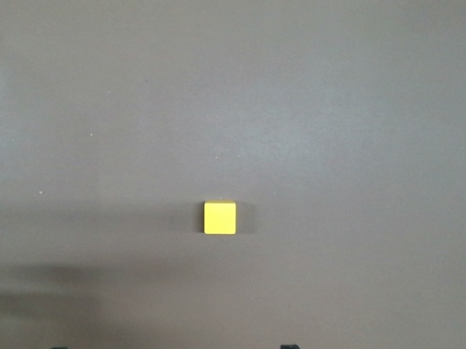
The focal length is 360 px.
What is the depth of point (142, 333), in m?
0.65
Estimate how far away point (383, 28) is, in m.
0.56
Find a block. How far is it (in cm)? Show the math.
Location: (220, 212)
Opposite edges: (220, 201), (220, 233)
Size in pixels = 233 - 201 = 32 px
Actual size ≈ 5.2 cm
Distance from the camera = focal length × actual size / size in pixels = 360 × 5.2 / 32 = 58.5 cm
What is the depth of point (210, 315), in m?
0.64
